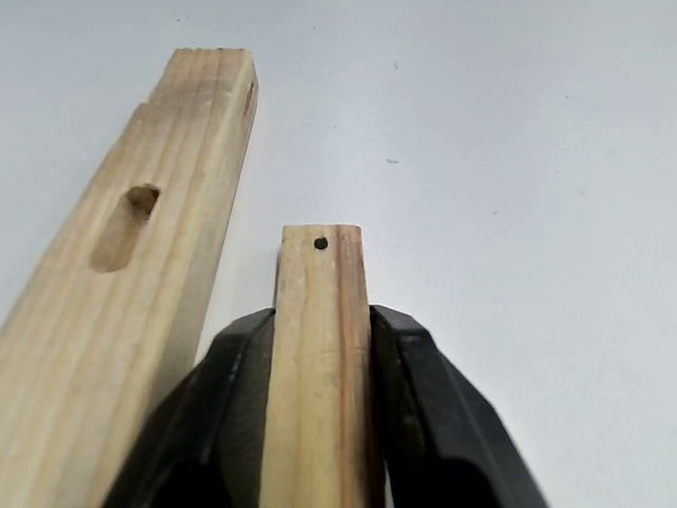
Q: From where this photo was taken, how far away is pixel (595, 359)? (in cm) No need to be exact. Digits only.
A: 10
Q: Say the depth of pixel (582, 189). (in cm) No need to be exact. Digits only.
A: 13
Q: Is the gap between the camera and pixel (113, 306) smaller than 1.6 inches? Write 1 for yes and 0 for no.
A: 0
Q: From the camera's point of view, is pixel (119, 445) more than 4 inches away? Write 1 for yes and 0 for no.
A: 0
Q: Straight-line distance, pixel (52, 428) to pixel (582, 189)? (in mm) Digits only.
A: 190
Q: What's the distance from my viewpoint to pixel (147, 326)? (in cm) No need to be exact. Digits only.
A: 8
